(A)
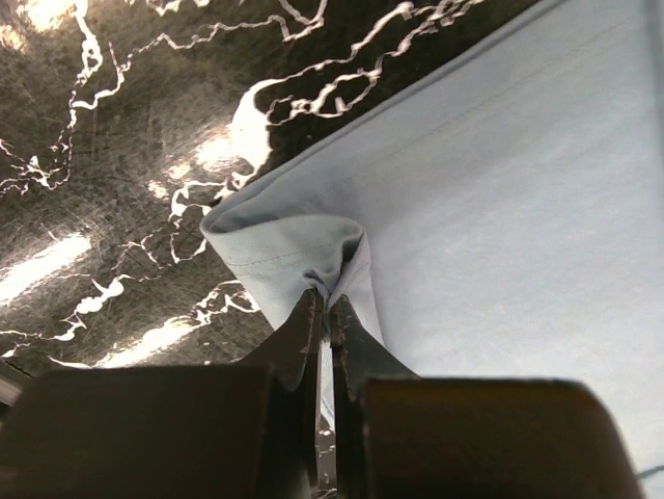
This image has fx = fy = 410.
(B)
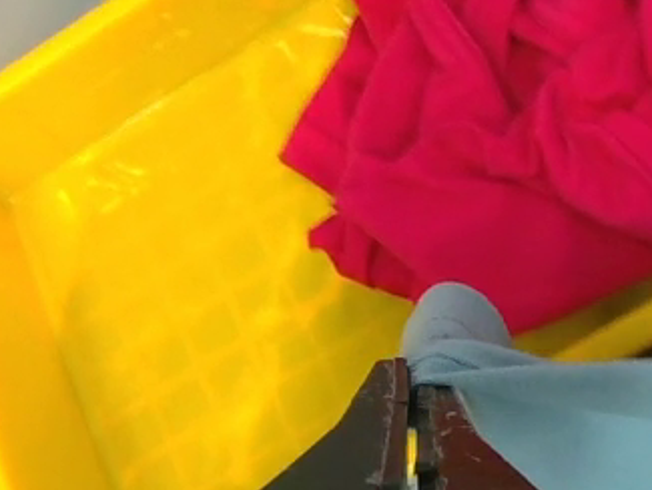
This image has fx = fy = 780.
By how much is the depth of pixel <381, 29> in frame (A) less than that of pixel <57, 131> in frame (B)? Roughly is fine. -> 266 mm
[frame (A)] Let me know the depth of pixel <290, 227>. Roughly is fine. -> 170 mm
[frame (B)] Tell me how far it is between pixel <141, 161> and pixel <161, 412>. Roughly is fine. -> 125 mm
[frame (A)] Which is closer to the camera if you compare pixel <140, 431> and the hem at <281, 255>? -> pixel <140, 431>
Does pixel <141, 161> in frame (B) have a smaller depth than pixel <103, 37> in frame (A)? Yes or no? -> no
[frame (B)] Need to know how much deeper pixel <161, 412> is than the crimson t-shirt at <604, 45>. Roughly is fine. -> 101 mm
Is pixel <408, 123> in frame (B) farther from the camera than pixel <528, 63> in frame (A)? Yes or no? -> yes
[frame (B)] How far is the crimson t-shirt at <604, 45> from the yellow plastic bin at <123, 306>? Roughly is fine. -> 250 mm
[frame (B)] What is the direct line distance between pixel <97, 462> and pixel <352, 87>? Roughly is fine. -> 206 mm
